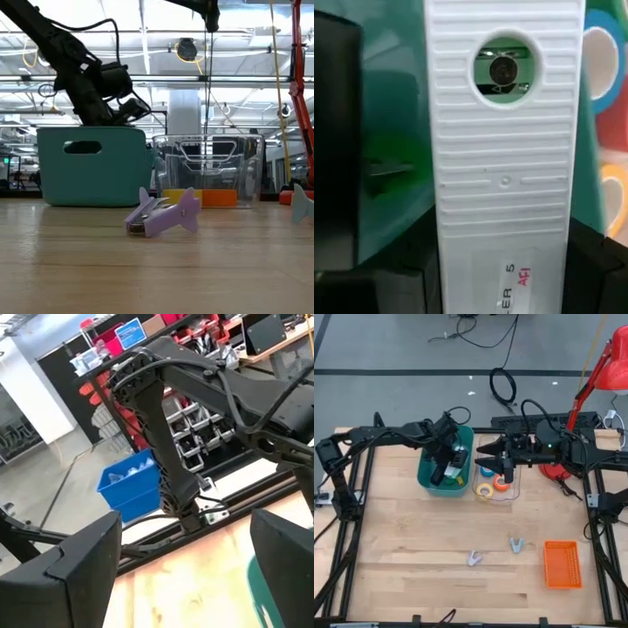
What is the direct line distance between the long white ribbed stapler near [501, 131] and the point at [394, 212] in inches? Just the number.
4.2

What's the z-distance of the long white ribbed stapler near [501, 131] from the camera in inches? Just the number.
2.5

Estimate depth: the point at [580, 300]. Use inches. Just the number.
2.7

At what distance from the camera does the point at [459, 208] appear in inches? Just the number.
2.6

